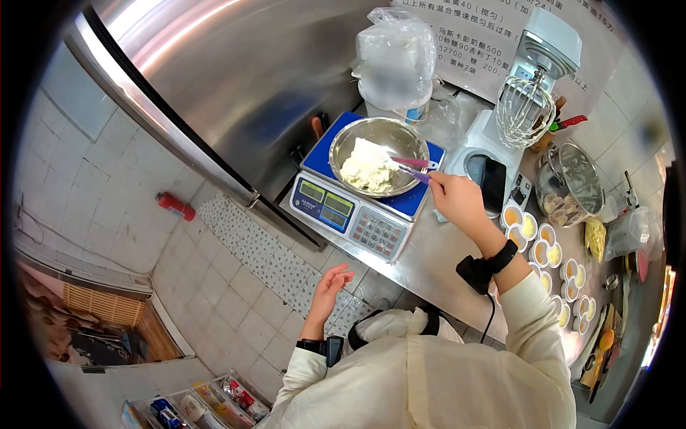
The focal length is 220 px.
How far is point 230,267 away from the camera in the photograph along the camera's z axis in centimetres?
140.5

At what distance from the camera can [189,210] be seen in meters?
1.551

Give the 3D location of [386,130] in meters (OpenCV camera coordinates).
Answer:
(0.097, -0.209, 0.504)

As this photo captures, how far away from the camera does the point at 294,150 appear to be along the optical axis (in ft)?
1.911

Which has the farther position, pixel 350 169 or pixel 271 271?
pixel 271 271

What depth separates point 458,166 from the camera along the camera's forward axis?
1.876 feet

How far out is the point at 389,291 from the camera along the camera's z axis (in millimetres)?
1252

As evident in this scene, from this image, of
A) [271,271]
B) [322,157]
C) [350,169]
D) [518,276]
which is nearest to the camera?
[518,276]

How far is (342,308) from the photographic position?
1241mm

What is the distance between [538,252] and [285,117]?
86.4 cm

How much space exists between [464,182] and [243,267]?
1484 millimetres

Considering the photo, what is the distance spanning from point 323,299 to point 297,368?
6.12 inches

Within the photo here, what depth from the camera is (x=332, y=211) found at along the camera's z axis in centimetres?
55.7

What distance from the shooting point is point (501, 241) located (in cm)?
26.7

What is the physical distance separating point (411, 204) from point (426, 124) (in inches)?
14.04

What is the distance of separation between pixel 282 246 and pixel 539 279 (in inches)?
54.89

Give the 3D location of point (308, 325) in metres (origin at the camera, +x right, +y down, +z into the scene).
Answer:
(-0.080, 0.224, 0.408)

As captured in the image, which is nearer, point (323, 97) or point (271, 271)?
point (323, 97)

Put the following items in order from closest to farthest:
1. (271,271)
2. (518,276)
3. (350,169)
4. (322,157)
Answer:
(518,276)
(350,169)
(322,157)
(271,271)

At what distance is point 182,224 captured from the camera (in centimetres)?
154.5

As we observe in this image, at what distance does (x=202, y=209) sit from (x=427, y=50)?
1887 millimetres

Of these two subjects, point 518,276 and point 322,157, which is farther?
point 322,157

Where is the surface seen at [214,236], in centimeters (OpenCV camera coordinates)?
(-104.5, 15.7, 149.6)
